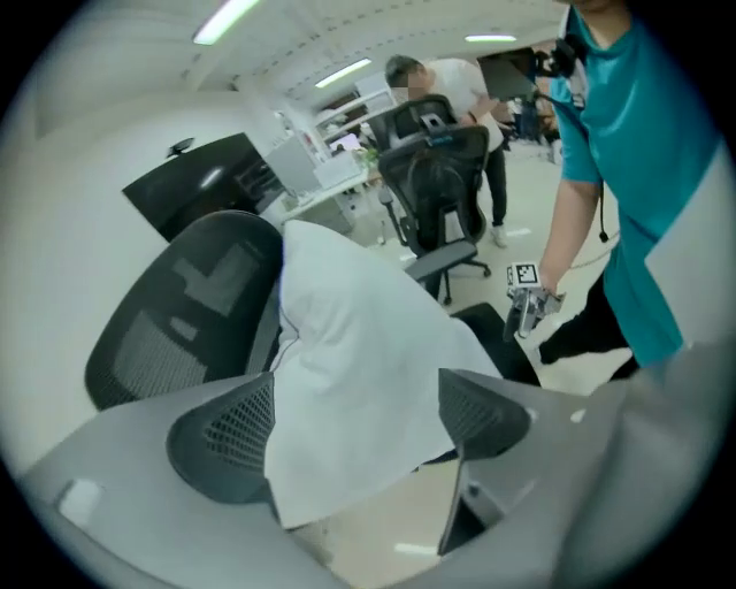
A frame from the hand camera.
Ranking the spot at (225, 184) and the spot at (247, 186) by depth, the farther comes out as the spot at (247, 186).
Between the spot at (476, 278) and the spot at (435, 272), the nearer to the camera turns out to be the spot at (435, 272).
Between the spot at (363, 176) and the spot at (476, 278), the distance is one hundred thirty-nine centimetres.
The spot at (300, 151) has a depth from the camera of one hundred sixty-six centimetres.
